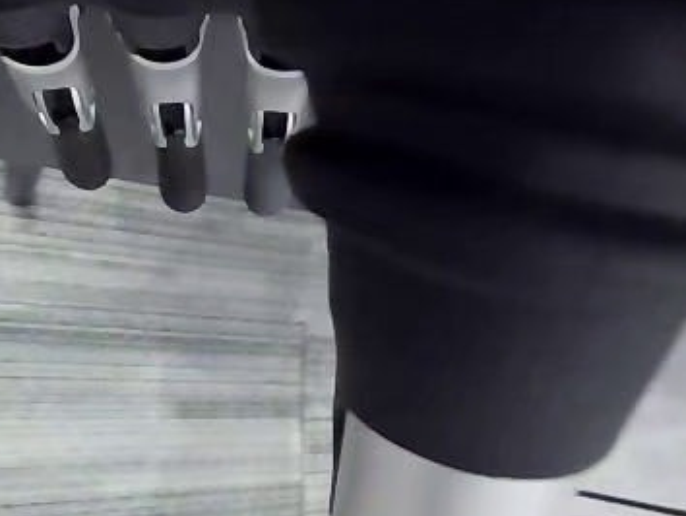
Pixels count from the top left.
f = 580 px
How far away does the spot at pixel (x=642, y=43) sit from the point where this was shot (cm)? It's roughly 4.6 centimeters from the lens.
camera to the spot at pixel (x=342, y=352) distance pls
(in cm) The camera is 7.2 centimeters from the spot at pixel (x=342, y=352).
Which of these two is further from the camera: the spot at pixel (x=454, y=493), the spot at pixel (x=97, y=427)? That's the spot at pixel (x=97, y=427).
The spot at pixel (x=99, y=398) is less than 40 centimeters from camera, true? no
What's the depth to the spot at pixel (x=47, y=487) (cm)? Somewhere near 52.1 centimeters.
